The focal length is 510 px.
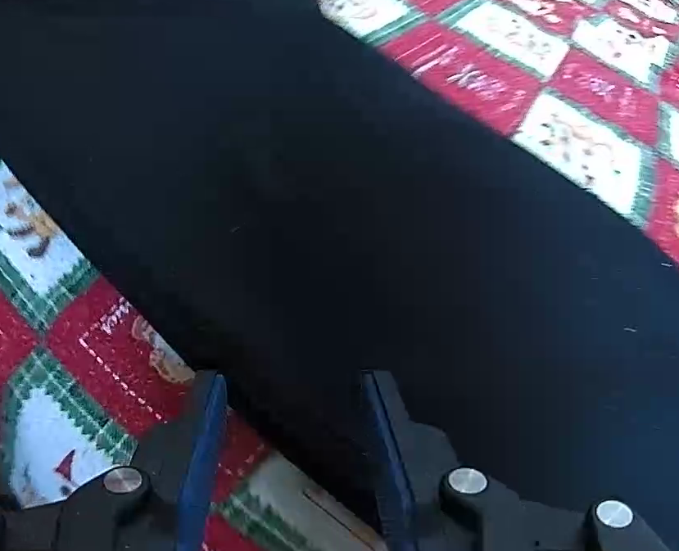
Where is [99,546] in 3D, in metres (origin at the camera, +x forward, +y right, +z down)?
(0.057, -0.032, 0.038)

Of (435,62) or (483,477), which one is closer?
(483,477)

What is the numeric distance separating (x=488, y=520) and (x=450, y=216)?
13.8cm

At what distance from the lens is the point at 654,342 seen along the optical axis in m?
0.184

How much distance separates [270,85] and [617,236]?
17.3 centimetres

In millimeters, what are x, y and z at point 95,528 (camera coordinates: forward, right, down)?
(60, -34, 37)

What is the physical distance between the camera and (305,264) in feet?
0.548

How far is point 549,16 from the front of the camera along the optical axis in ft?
1.188

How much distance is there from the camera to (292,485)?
5.28 inches

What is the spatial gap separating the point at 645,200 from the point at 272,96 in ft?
0.693

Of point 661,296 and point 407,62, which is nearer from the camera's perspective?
point 661,296

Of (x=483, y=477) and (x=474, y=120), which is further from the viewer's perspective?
(x=474, y=120)

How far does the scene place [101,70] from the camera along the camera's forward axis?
19.5 cm

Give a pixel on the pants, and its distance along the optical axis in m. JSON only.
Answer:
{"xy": [367, 214], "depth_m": 0.183}

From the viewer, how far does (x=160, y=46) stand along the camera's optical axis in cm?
20.9

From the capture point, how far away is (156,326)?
149 millimetres

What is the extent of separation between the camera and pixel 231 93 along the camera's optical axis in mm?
201

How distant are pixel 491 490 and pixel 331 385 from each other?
0.077m
